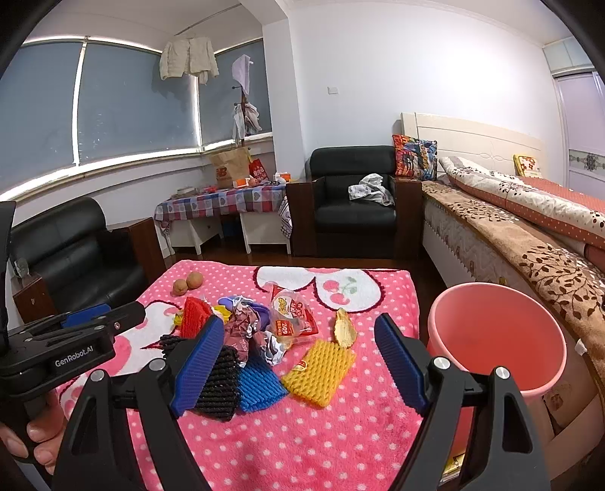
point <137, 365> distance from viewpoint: 9.6 in
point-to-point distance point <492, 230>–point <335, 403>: 29.4 in
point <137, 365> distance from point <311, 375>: 9.7 in
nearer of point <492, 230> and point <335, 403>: Point <335, 403>
